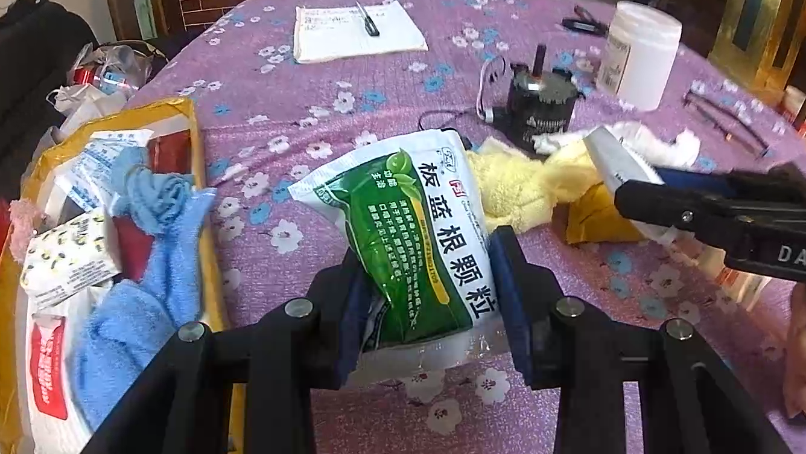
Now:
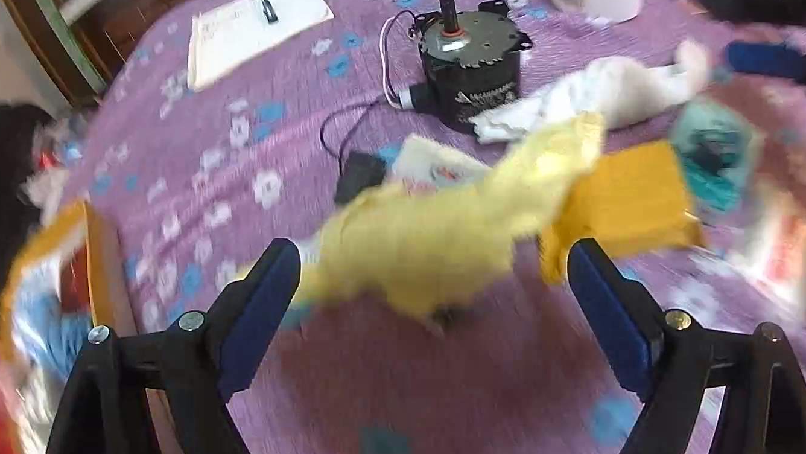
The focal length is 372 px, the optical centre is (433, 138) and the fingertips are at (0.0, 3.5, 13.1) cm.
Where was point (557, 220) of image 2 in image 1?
[581, 205]
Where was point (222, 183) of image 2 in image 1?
[331, 129]
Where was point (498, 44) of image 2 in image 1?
[563, 94]
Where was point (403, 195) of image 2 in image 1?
[495, 154]
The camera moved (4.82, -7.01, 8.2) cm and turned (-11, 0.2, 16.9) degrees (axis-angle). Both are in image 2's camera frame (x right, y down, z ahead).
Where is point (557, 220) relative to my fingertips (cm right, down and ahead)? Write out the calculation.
In image 1: (581, 205)
Lens distortion: small
With the camera's turn undone = (581, 205) rotated by (11, -0.2, -16.9) degrees = (581, 89)
Disparity in y = 89 - 220 = -131 px
Pixels from centre = 89 - 138 = -49 px
Depth = (focal length * move down - pixels from centre * move ahead) / disparity = (372 * (-7.01) - (-49) * 8.2) / (-131) = (-2607.72 - (-401.8)) / (-131) = -2205.92 / (-131) = 16.8 cm
Right of the camera ~ 5.9 cm
Down from the camera ~ 3.9 cm
Offset = (right, down, depth) - fingertips = (5.9, 3.9, 16.8) - (0.0, 3.5, 13.1) = (5.9, 0.4, 3.7) cm
Would closing now pinch that exact spot? no
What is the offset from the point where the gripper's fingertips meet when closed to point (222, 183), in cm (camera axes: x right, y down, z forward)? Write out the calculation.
In image 1: (331, 129)
Lens distortion: too large to triangulate
Depth by eye ~ 22.4 cm
Right of the camera ~ -14.5 cm
Down from the camera ~ 3.1 cm
Offset = (right, down, depth) - fingertips = (-14.5, 3.1, 22.4) - (0.0, 3.5, 13.1) = (-14.5, -0.4, 9.3) cm
Would closing now pinch that exact spot? no
